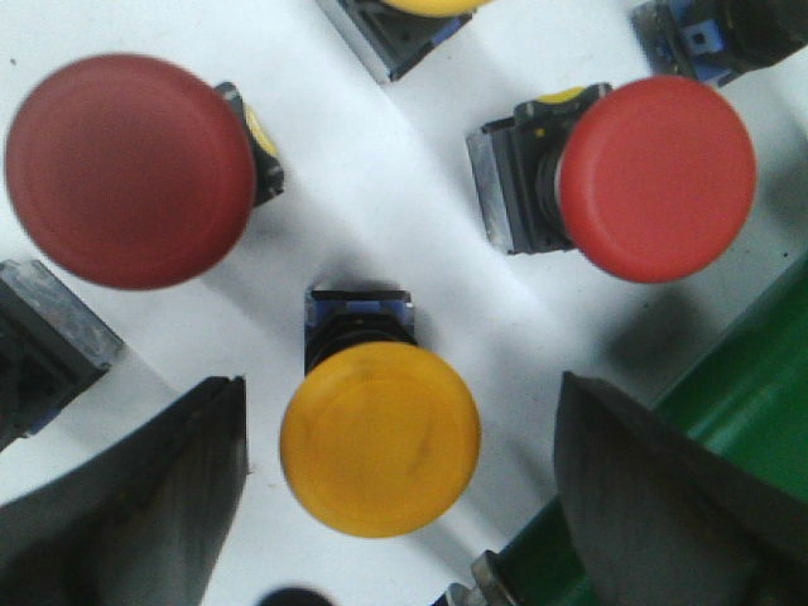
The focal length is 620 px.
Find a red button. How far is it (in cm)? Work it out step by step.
Location: (130, 173)
Opposite edges: (47, 253), (211, 90)
Size in pixels = √((211 - 47)² + (253 - 90)²) = 231 px
Physical size ≈ 3.7 cm
Distance = focal length × physical size / size in pixels = 620 × 3.7 / 231 = 9.9 cm
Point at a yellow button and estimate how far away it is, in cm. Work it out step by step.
Location: (380, 432)
Opposite edges: (280, 439), (479, 439)
Size in pixels = 479 - 280 = 199 px
Physical size ≈ 3.8 cm
Distance = focal length × physical size / size in pixels = 620 × 3.8 / 199 = 11.8 cm
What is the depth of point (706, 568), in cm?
7.2
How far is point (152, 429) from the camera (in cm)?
9.2
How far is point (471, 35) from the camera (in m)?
0.18
